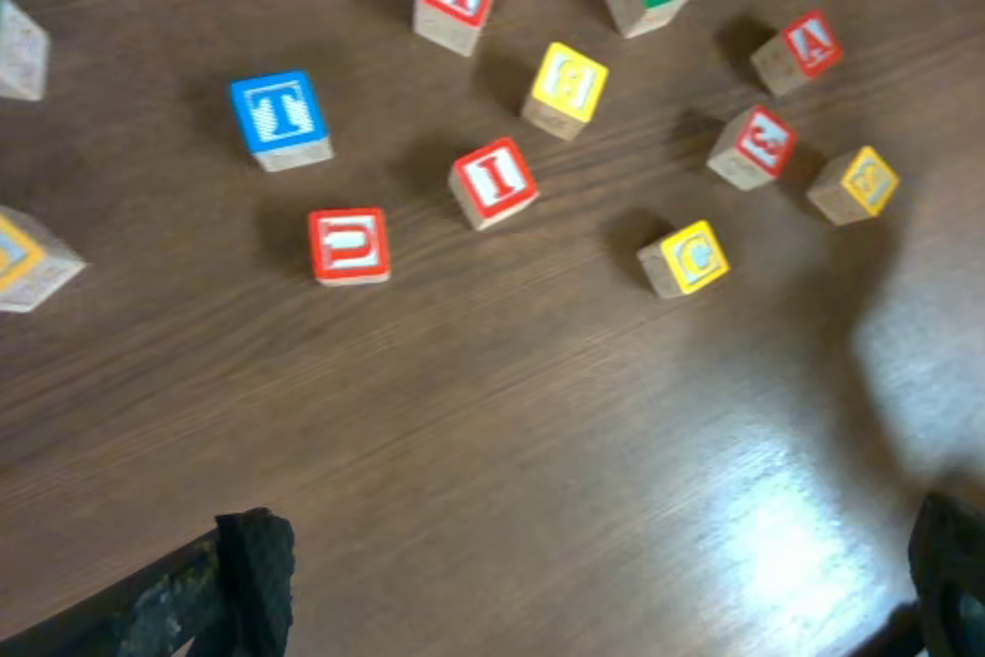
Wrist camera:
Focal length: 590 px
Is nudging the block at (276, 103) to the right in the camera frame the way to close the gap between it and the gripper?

Yes.

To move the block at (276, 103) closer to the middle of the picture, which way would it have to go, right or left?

Right.

